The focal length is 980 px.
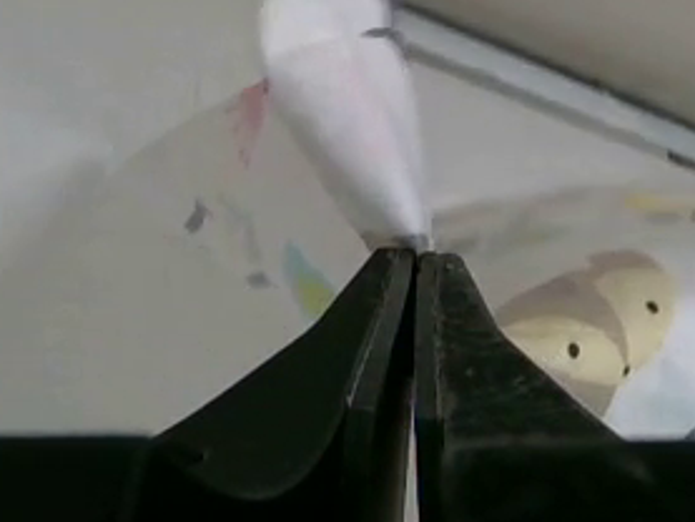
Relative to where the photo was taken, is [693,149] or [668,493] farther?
[693,149]

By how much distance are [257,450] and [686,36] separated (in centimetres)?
51.6

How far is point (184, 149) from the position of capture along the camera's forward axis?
48.7cm

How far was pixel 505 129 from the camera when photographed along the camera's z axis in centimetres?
56.2

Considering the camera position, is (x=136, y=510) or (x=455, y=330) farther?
(x=455, y=330)

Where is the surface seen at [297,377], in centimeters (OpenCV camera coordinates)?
(-0.5, 1.1, 9.6)

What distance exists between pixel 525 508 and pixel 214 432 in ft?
0.17

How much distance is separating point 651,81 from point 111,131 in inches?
12.69

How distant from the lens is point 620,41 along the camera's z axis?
1.813ft

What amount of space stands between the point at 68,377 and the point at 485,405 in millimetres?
384

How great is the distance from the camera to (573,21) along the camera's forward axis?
543mm

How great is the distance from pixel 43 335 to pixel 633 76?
0.37 meters

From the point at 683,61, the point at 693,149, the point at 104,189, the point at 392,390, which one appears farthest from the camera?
the point at 693,149

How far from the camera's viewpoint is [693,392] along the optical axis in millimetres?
190

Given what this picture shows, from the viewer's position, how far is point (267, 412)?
88 mm

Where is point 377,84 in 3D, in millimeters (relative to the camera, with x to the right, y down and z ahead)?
(5, -28, 151)

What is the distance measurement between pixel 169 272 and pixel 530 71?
0.25 m

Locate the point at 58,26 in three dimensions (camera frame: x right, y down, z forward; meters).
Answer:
(-0.138, -0.114, 0.480)

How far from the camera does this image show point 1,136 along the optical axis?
0.46m

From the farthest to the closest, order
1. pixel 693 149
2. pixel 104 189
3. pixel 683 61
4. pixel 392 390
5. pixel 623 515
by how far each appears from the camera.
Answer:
pixel 693 149 → pixel 683 61 → pixel 104 189 → pixel 392 390 → pixel 623 515

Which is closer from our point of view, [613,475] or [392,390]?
[613,475]

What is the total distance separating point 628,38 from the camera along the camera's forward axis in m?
0.55

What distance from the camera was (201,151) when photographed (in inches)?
19.29
